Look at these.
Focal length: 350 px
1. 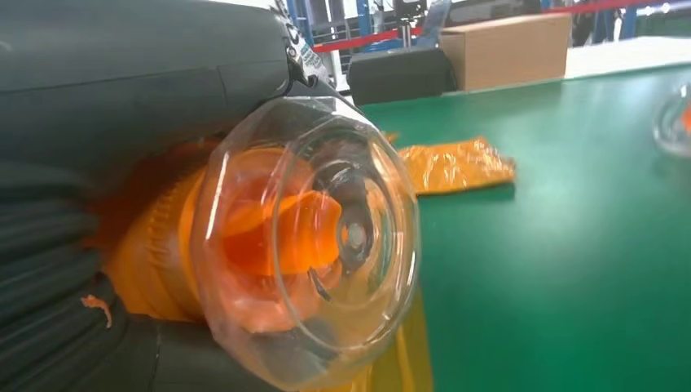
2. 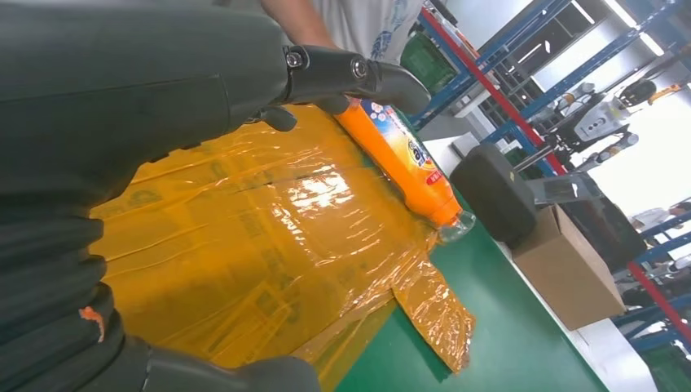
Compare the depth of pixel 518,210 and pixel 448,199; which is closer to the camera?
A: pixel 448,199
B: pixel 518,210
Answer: A: pixel 448,199
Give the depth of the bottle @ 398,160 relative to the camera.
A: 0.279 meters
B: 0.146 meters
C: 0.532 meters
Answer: C: 0.532 meters
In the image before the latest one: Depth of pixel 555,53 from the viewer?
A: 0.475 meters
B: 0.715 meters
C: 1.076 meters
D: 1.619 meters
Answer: B: 0.715 meters
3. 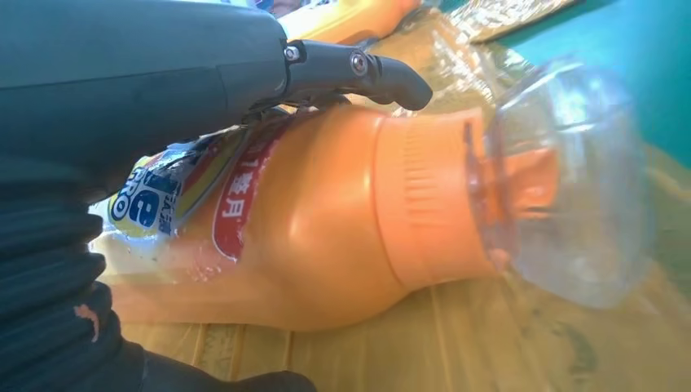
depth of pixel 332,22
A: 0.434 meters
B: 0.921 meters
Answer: A: 0.434 meters
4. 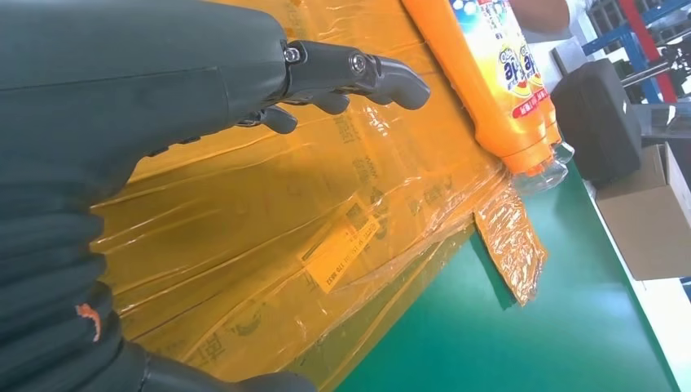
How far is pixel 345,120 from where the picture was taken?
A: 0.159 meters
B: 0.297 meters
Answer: B: 0.297 meters
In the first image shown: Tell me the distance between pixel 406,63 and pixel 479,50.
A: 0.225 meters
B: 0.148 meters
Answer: B: 0.148 meters
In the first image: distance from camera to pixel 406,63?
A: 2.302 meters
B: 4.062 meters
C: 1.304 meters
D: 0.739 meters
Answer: D: 0.739 meters
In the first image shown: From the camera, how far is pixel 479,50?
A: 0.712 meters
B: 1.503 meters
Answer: A: 0.712 meters
